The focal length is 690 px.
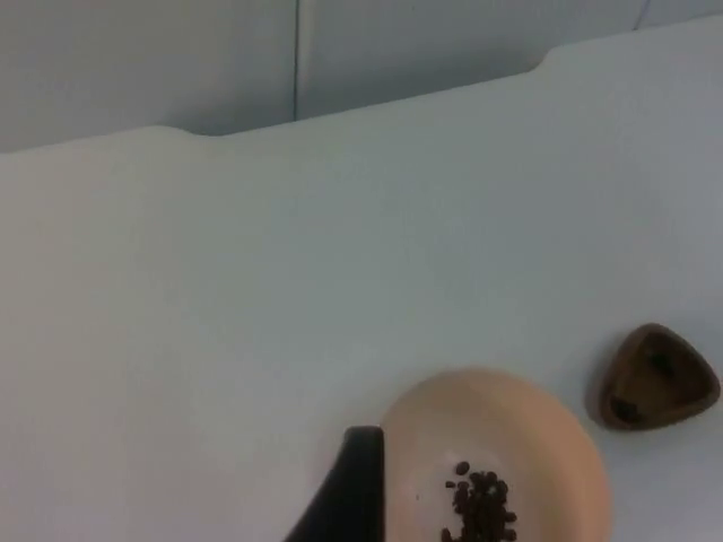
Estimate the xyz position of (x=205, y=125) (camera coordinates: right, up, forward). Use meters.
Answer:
(-0.151, 0.148, 0.652)

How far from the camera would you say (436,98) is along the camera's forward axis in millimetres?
690

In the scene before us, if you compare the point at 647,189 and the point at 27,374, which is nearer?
the point at 27,374

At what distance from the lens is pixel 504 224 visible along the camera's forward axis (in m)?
0.61

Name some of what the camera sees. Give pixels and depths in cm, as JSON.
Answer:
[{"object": "bowl", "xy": [497, 461], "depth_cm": 47.8}]

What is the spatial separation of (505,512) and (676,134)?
17.23 inches

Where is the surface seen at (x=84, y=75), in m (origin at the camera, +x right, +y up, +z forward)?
(-0.224, 0.166, 0.556)

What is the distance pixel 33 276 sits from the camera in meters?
0.53

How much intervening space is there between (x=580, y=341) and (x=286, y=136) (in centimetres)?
31.7

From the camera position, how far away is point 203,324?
52.2cm

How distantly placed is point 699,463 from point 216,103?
0.49 metres

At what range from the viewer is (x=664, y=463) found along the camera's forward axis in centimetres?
49.7

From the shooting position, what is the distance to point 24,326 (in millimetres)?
506

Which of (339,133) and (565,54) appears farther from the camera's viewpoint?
(565,54)

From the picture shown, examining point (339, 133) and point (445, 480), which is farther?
point (339, 133)

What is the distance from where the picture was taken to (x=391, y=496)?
458mm

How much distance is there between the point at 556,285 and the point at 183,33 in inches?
14.36

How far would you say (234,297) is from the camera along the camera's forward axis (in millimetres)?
538
